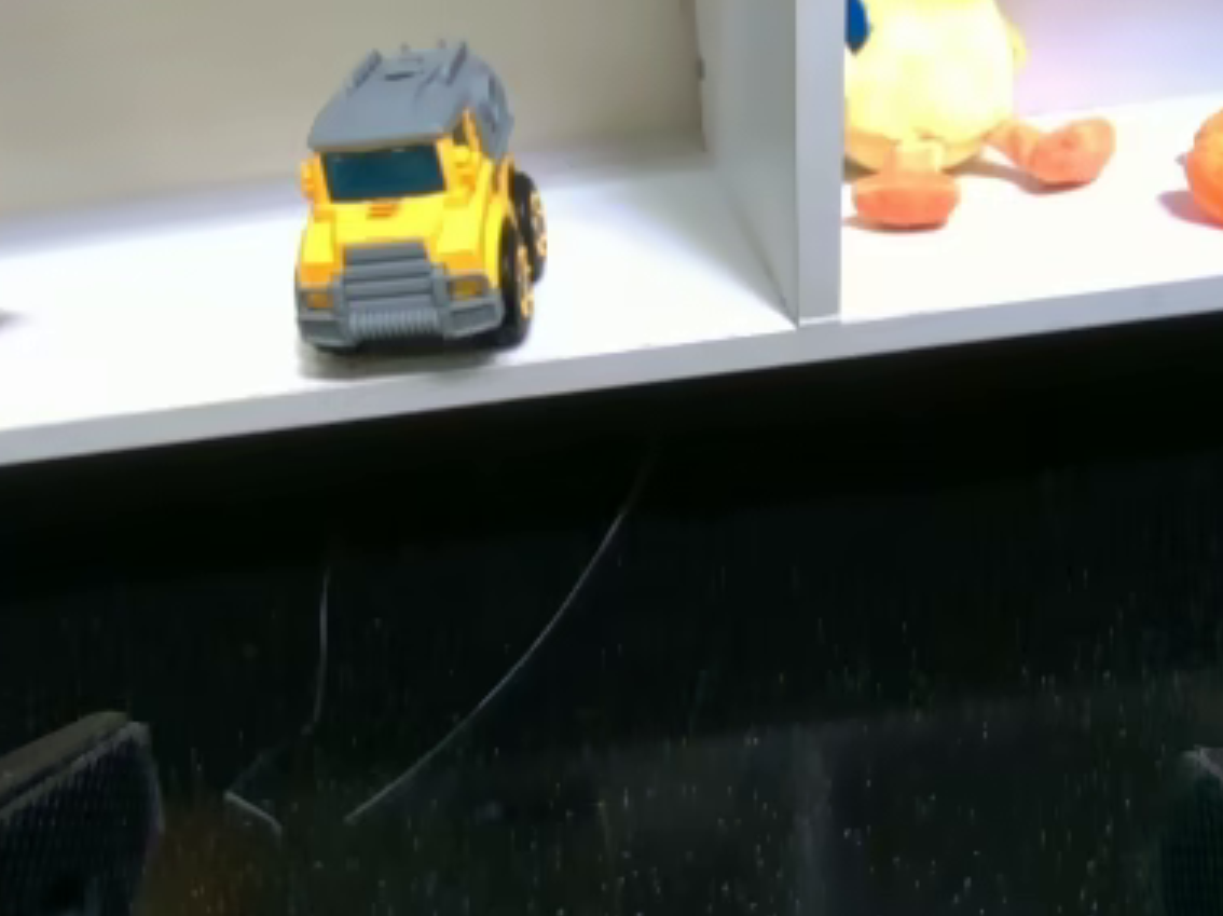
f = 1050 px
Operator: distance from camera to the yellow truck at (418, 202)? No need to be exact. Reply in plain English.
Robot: The yellow truck at (418, 202) sits about 29 centimetres away.
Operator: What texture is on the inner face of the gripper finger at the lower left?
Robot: Fine ridges
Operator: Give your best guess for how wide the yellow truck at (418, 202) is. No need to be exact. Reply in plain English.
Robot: My estimate is 7 centimetres.
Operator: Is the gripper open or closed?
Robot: The gripper is open, with its fingers wide apart.
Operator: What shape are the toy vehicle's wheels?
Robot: The wheels are round.
